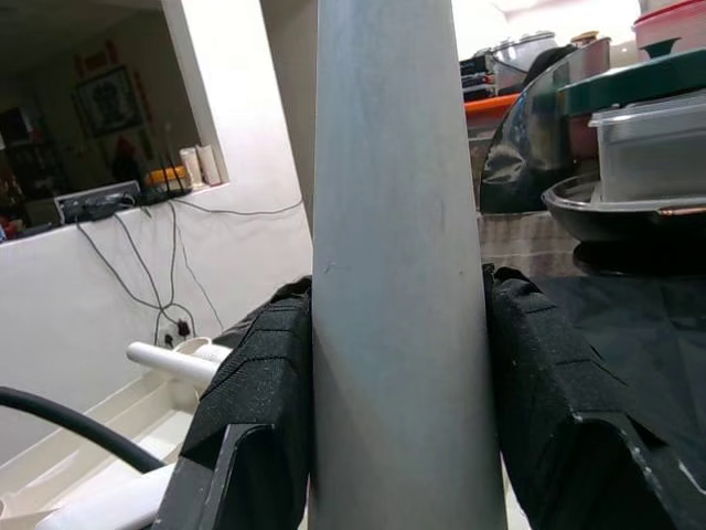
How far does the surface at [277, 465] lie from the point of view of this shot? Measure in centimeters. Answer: The camera is 6.3 centimeters from the surface at [277, 465].
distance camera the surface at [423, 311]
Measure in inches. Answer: The camera is 3.1 inches from the surface at [423, 311].
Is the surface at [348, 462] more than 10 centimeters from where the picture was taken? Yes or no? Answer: no
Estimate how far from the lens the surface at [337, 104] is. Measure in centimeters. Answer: The camera is 8.6 centimeters from the surface at [337, 104].
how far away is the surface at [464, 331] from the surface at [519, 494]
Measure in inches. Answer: Roughly 1.1 inches in a straight line.
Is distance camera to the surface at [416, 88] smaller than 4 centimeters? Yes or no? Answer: no
